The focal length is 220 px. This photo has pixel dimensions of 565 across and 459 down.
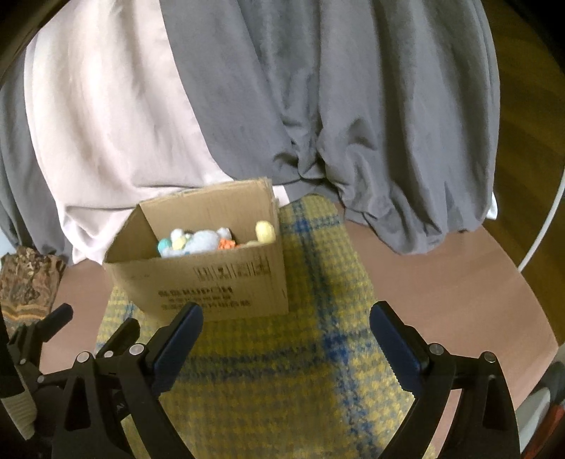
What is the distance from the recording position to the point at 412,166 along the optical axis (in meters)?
0.319

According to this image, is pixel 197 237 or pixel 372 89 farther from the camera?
pixel 372 89

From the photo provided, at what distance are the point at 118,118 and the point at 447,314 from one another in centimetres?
69.2

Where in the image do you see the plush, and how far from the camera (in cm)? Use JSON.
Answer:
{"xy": [203, 242], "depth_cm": 28.7}

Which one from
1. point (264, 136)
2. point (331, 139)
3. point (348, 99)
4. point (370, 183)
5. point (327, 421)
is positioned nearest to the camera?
point (327, 421)

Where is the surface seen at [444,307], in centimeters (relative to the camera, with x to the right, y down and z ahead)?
(26.9, 10.9, 28.8)

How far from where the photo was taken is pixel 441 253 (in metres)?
0.374

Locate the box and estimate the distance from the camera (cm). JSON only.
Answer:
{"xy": [212, 279], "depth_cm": 23.3}

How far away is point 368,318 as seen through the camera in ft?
0.957

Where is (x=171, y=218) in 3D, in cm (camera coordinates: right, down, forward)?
(-19.4, -4.3, 33.4)

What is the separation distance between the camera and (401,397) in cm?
19.6

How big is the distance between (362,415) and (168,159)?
54.4cm

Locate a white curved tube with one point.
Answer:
(544, 233)

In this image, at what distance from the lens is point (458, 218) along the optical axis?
1.233ft

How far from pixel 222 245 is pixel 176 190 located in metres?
0.292

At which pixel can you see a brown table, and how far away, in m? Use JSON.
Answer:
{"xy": [441, 282], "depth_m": 0.324}

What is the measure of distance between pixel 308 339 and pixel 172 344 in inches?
9.40

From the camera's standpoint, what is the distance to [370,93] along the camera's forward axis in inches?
13.61

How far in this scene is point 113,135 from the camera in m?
0.301

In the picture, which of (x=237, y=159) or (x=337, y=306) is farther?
(x=237, y=159)

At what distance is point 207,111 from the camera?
355mm
